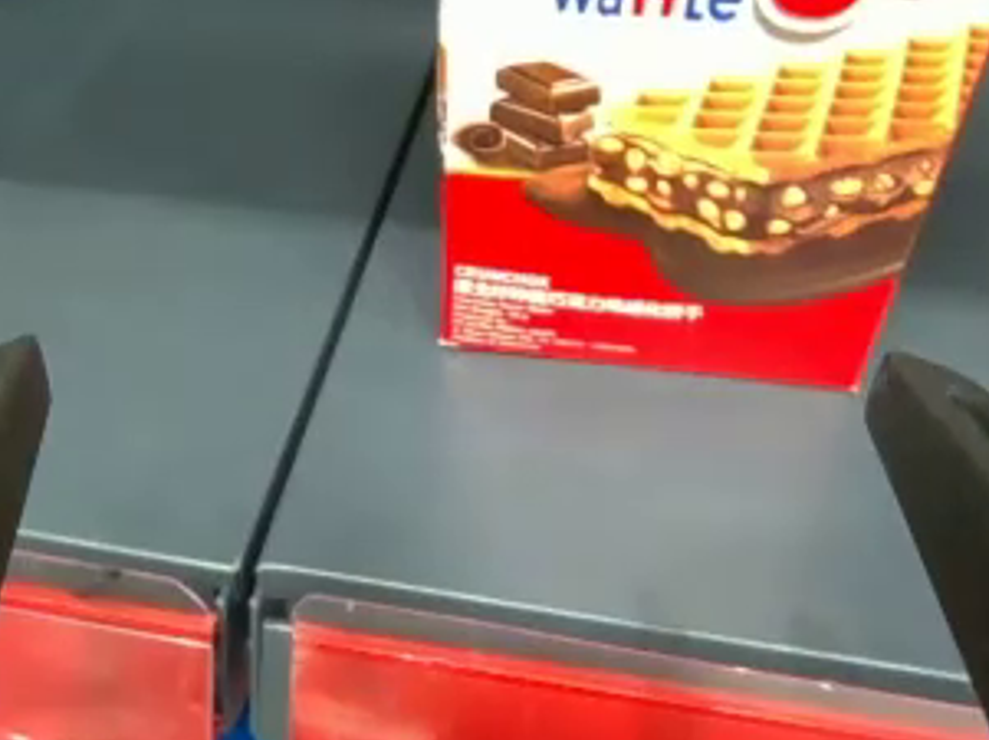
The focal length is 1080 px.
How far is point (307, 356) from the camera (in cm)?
26.2
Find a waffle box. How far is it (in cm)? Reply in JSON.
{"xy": [704, 100], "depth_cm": 20.7}
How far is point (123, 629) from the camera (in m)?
0.21
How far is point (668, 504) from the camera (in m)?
0.23
